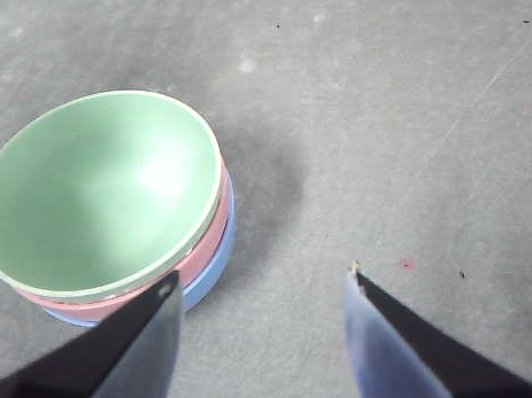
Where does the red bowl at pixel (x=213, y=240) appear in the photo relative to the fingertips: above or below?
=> above
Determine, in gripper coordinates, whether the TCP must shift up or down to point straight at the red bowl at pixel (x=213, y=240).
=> down
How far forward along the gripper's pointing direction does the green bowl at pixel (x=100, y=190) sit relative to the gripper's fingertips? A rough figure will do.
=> 26 cm
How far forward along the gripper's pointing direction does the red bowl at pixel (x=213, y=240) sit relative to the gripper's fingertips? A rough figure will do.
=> 17 cm
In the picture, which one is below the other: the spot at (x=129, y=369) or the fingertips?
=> the spot at (x=129, y=369)
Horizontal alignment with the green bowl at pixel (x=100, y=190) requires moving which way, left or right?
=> left
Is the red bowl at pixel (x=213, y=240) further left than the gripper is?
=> yes
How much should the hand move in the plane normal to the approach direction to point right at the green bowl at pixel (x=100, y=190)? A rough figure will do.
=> left: 12 cm, then down: 7 cm
